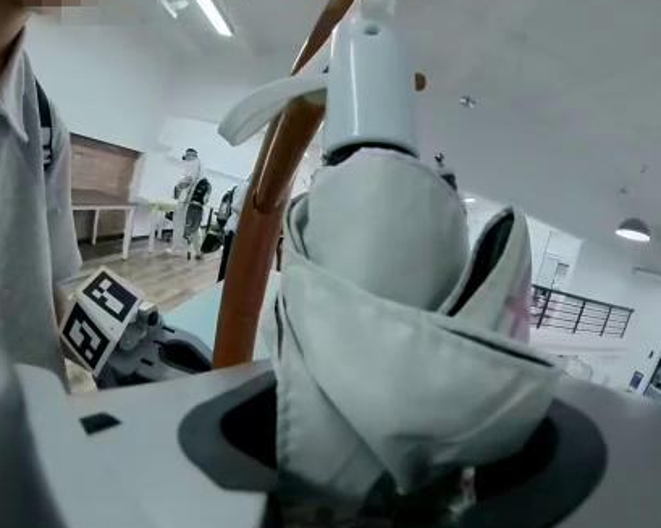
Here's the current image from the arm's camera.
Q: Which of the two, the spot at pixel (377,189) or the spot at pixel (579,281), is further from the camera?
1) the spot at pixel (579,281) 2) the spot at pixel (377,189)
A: 1
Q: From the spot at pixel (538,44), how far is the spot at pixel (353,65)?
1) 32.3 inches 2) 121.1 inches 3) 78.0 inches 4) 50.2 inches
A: 2
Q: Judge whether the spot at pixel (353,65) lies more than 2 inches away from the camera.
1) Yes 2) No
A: 1
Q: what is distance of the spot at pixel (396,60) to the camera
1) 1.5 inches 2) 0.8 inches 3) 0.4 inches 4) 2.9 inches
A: 4
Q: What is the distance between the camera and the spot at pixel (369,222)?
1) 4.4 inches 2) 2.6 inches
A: 2
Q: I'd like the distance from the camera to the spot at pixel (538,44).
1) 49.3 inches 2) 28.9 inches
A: 1
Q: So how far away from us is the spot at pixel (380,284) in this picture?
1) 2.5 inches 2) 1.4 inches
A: 1
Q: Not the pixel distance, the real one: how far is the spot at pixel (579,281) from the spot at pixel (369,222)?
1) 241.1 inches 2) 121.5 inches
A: 1
